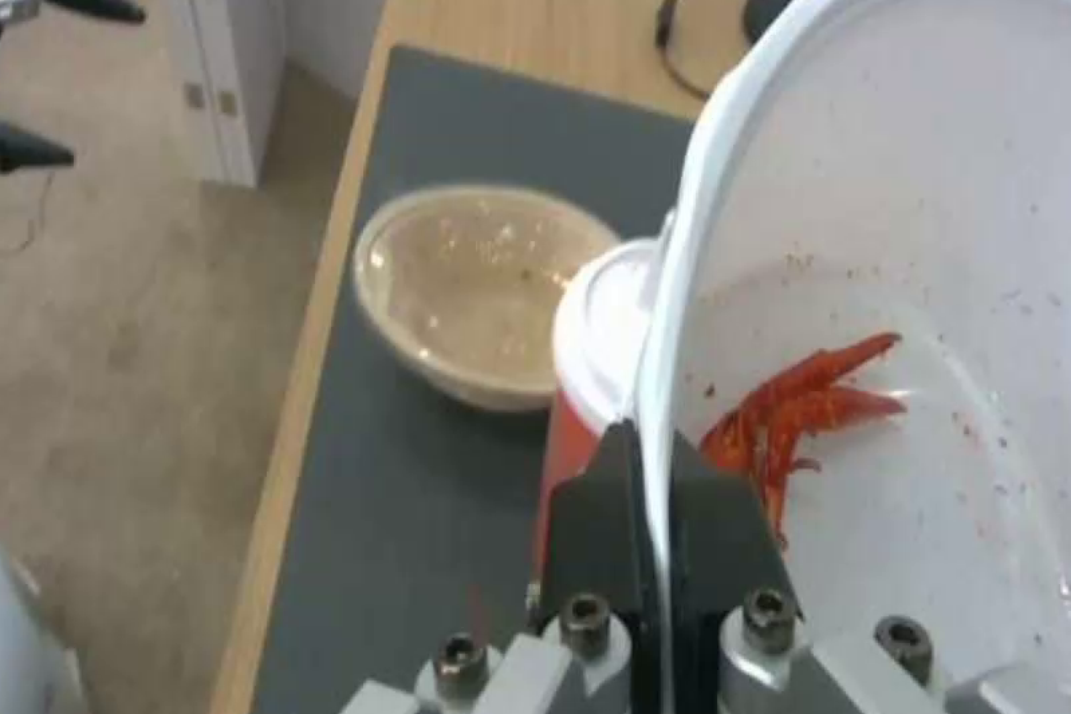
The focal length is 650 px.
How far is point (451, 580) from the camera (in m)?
0.437
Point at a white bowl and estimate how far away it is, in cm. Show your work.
Location: (465, 269)
Edges: (428, 380), (509, 188)
Span in the image = √((509 - 428)² + (380 - 188)²) = 208 px
Real span ≈ 15.3 cm
Distance = focal length × real span / span in the image = 650 × 15.3 / 208 = 47.8 cm
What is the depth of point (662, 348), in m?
0.124
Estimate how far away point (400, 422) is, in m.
0.479
